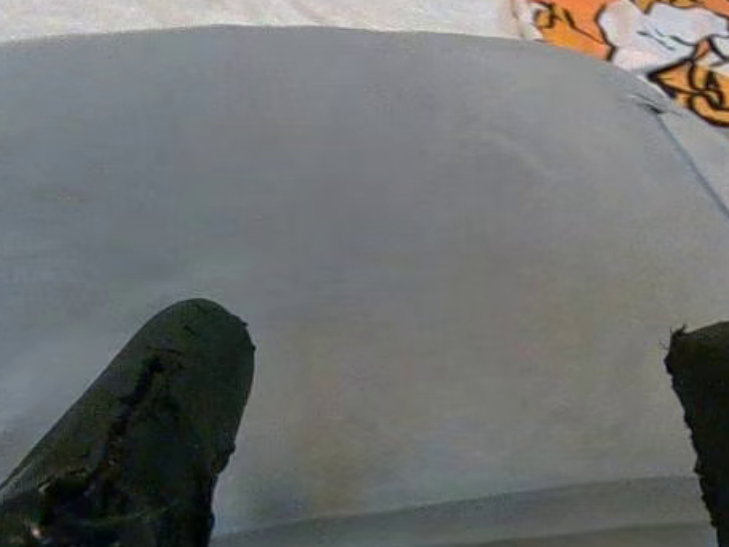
- excess range of the spot at pixel (248, 208) relative to the spot at pixel (195, 351) (inches): 3.1
- the spot at pixel (482, 126) range from camera (inches): 7.6
- front-most of the spot at pixel (705, 417), the spot at pixel (506, 276): spot at pixel (705, 417)
- the spot at pixel (78, 230) depth (from camera) (inches): 6.2
- the spot at pixel (520, 375) distance from lens (inches): 6.0
